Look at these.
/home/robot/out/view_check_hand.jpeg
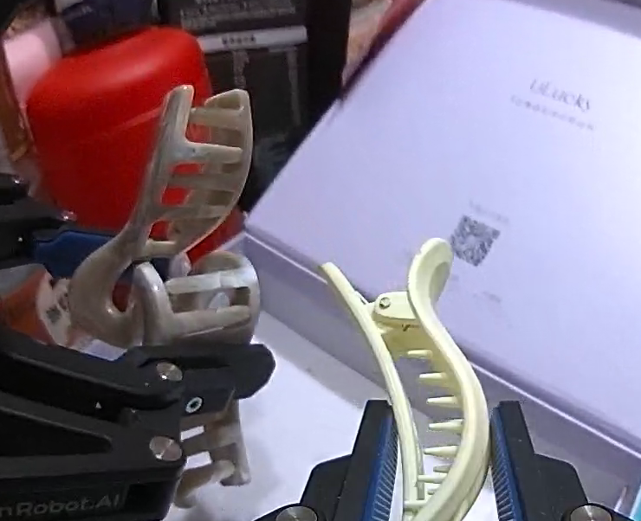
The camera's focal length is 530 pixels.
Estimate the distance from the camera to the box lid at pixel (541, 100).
Somewhere near 23cm.

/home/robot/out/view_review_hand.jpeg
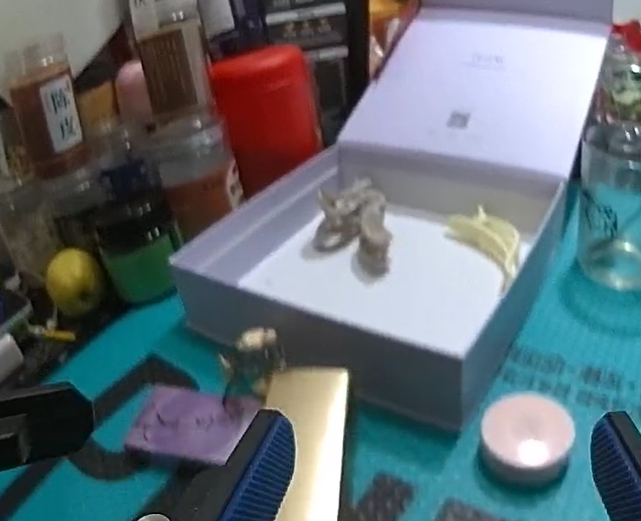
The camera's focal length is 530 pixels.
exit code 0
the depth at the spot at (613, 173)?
It's roughly 31cm from the lens.

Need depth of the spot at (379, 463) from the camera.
The depth is 27cm.

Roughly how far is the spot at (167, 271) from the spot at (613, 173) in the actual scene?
They're about 35cm apart.

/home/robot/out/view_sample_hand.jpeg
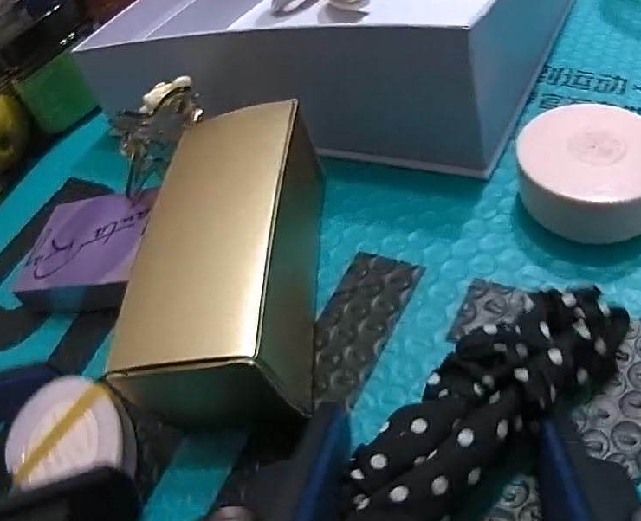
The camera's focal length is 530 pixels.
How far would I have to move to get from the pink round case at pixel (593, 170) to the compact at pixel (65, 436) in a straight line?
Looks like 18cm.

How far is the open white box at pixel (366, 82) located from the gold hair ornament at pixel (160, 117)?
Around 8cm, point to point.

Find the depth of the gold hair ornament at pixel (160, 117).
It's about 20cm away.

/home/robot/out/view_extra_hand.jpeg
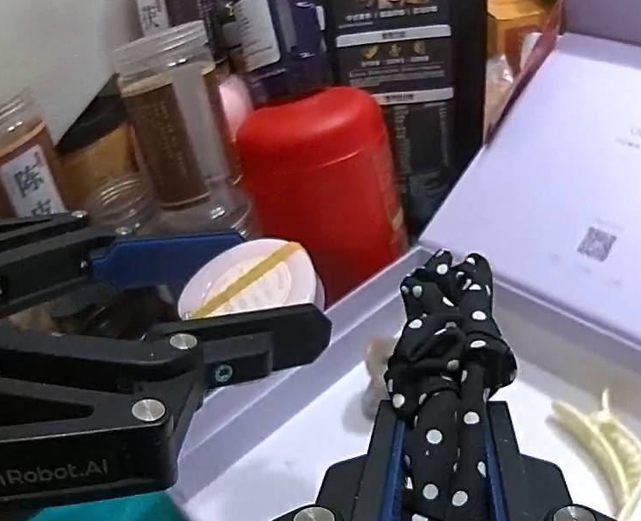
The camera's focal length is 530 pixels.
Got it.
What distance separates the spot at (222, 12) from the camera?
The depth is 36cm.

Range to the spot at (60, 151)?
That's 36cm.

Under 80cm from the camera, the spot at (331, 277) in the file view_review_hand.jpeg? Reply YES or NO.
YES

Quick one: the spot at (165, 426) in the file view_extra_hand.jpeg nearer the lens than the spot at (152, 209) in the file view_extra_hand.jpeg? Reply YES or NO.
YES

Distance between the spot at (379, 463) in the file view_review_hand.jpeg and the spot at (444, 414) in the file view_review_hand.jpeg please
Straight line: 5cm.

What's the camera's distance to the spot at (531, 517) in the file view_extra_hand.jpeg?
The spot at (531, 517) in the file view_extra_hand.jpeg sits about 7cm away.

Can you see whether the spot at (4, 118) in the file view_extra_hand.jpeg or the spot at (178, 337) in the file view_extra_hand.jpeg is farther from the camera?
The spot at (4, 118) in the file view_extra_hand.jpeg, I'd say.

